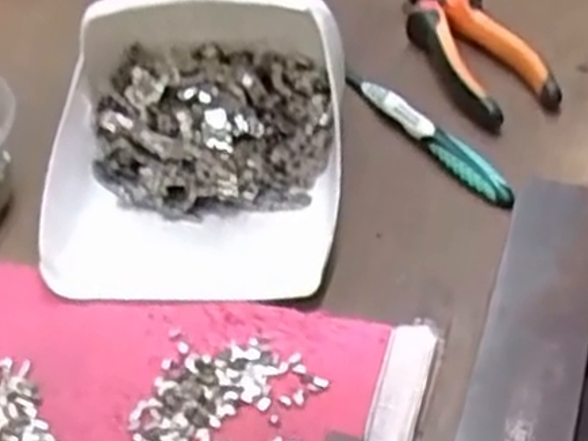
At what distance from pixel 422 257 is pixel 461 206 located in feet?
0.140

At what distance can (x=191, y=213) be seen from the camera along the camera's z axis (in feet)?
1.782

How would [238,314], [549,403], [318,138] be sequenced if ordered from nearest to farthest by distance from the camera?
[549,403], [238,314], [318,138]

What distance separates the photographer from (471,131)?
1.906ft

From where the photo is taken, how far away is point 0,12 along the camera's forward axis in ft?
2.416

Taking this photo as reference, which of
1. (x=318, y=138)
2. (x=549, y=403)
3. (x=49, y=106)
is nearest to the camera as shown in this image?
(x=549, y=403)

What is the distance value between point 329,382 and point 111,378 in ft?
0.335

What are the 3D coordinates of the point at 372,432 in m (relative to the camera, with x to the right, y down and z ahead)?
(0.034, 0.092, 0.428)

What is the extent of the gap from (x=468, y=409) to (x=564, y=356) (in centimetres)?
5.6

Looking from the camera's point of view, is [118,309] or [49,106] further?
[49,106]

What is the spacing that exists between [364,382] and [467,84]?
0.223 meters

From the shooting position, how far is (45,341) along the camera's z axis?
1.581 ft

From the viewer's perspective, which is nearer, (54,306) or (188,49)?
(54,306)

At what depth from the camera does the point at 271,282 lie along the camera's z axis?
1.640ft

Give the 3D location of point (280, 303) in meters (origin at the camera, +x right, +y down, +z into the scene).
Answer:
(-0.007, 0.041, 0.489)

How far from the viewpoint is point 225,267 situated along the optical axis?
51.5 centimetres

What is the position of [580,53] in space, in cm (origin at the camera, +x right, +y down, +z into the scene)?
(17.8, -10.3, 62.7)

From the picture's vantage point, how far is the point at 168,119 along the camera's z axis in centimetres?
56.4

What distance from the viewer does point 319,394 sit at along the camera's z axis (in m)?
0.444

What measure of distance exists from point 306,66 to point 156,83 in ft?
0.293

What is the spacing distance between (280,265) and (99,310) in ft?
0.306

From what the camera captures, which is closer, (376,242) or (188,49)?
(376,242)

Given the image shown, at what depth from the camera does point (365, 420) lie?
0.434 m
